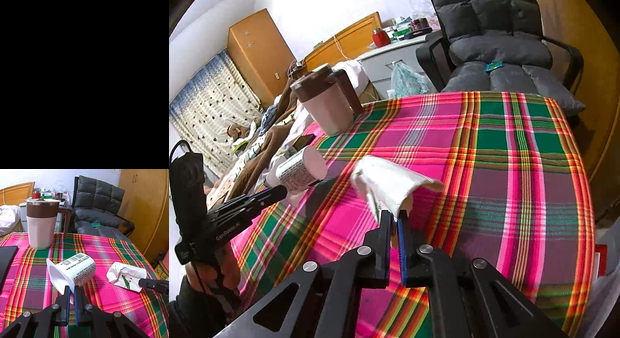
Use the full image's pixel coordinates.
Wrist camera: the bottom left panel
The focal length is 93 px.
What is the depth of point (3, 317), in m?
0.105
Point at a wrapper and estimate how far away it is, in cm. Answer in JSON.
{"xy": [126, 276], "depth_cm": 18.0}
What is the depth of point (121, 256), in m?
0.285
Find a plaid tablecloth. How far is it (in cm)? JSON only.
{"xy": [16, 294], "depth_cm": 14.5}
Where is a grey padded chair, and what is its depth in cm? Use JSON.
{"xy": [97, 212], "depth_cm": 67.0}
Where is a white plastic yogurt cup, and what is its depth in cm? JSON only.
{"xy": [73, 269], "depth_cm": 12.3}
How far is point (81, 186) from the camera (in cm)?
51.0
